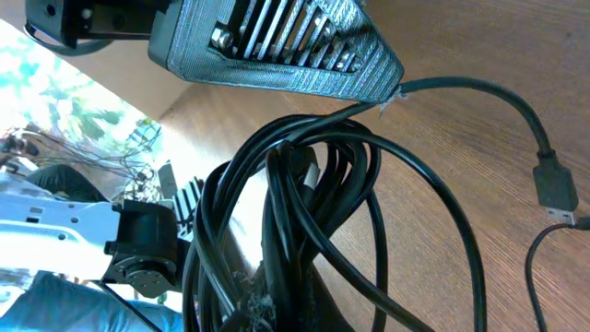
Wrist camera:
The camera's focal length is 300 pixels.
- The wooden table @ (479, 55) is how far from pixel (560, 14)? Roughly is fine. Say it as you would aloud.
- Eighty-five millimetres
- Range to pixel (207, 24)? Roughly is fine. Say it as you would aloud.
- Ninety-six millimetres
- Need depth of the wooden table @ (479, 55) from the camera. Roughly is fine. Say it as you would aloud.
- Three hundred sixty-seven millimetres
- If I'm looking through this camera, how far away is pixel (183, 73)? Roughly is fine. Say it as you would aloud.
- One hundred three millimetres
- How far is pixel (160, 55) from me, looking through this camera? Roughly is fine. Say it as you would aloud.
- One hundred two millimetres
